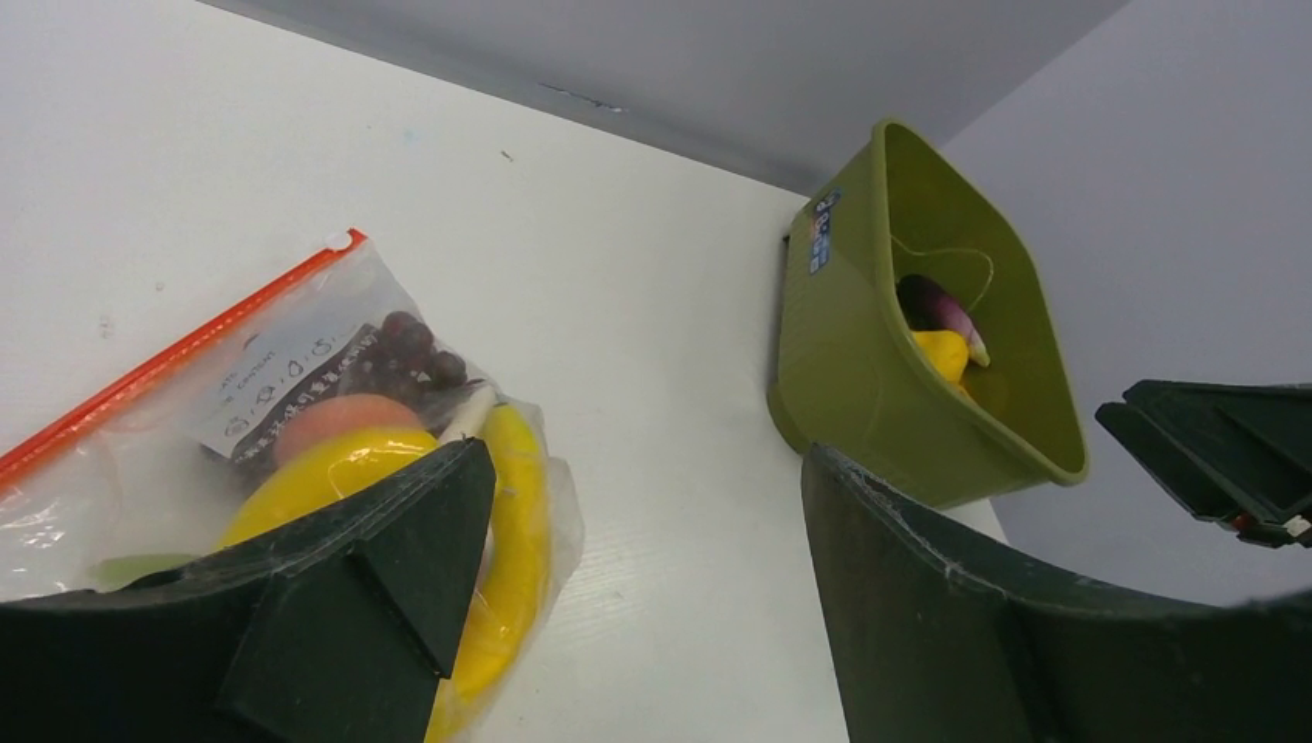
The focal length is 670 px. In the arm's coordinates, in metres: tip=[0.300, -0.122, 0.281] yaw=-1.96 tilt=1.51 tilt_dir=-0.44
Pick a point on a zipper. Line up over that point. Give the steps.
Zipper: pixel (187, 350)
Going straight down, the gripper lands at: (337, 666)
Error right in the image ≈ -0.118 m
Error up in the image ≈ 0.144 m
Image right, in the arm's axes = (cos(yaw), sin(yaw)) = (cos(-1.96), sin(-1.96)) = (-0.379, -0.925)
Image up, in the arm's axes = (-sin(yaw), cos(yaw)) = (0.925, -0.379)
Move = error right × image right + error up × image up = -0.118 × (-0.379, -0.925) + 0.144 × (0.925, -0.379) = (0.178, 0.055) m
New position = tip + move = (0.300, -0.122) + (0.178, 0.055) = (0.478, -0.067) m
Distance to move = √(0.178² + 0.055²) = 0.186 m
Lined up to begin with (within 0.02 m)? 0.186 ≥ 0.02, so no
